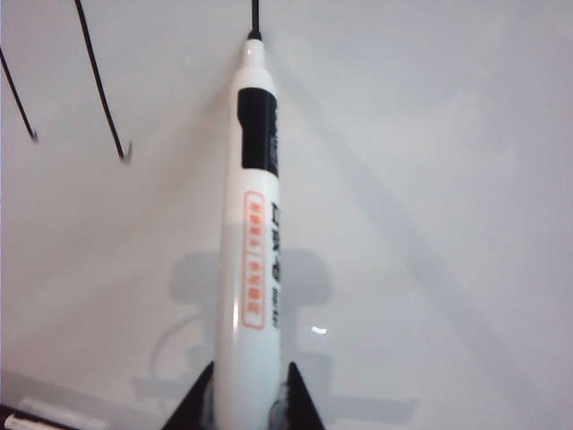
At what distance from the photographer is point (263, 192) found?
0.387 ft

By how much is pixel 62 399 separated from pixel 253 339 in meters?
0.37

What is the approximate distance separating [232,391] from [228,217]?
0.04 meters

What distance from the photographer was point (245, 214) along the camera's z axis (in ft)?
0.37

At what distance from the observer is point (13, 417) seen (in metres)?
0.43

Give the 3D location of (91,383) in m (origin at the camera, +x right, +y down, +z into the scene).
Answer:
(-0.166, 0.142, 0.341)

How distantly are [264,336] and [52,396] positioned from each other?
377mm

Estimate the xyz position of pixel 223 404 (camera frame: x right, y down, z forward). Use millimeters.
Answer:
(-14, 39, 83)

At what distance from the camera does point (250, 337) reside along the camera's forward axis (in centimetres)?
9.6

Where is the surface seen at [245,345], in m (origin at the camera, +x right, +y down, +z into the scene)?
(-0.011, 0.031, 0.095)

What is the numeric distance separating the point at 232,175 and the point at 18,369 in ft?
1.18

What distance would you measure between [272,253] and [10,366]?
0.37 metres

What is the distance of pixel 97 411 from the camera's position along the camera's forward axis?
36.9 centimetres

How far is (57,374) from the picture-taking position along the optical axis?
0.34m

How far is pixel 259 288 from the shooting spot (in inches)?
4.12

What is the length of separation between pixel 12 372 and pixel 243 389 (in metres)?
0.38

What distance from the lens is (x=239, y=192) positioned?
0.379 feet

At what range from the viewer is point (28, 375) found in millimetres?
362
